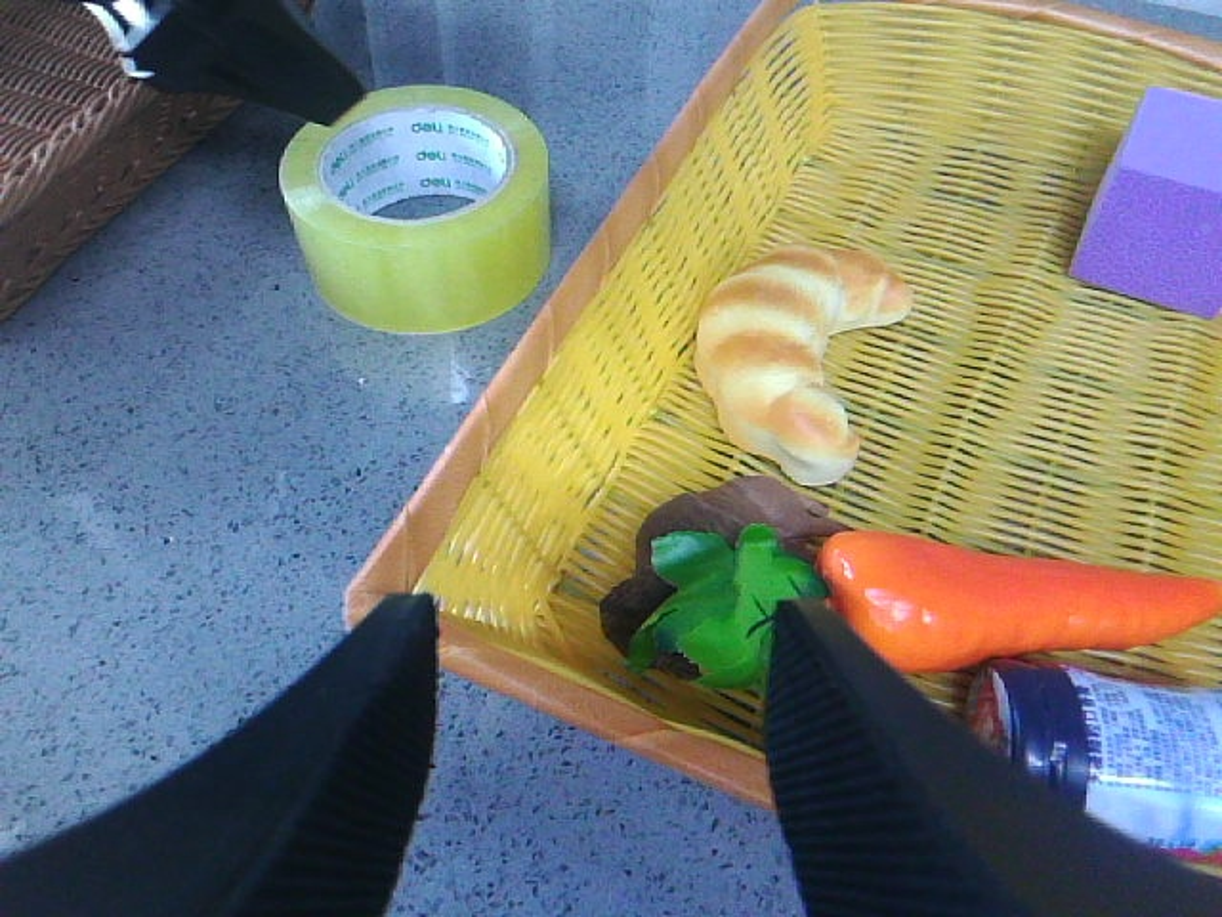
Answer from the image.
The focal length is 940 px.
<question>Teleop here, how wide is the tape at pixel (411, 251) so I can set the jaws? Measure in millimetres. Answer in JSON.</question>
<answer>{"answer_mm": 105}</answer>
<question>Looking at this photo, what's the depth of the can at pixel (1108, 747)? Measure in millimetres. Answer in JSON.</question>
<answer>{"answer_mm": 239}</answer>
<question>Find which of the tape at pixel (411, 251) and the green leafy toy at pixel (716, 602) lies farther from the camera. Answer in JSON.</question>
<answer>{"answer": "tape"}</answer>
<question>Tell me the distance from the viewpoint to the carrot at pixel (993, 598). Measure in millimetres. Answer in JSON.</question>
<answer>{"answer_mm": 272}</answer>
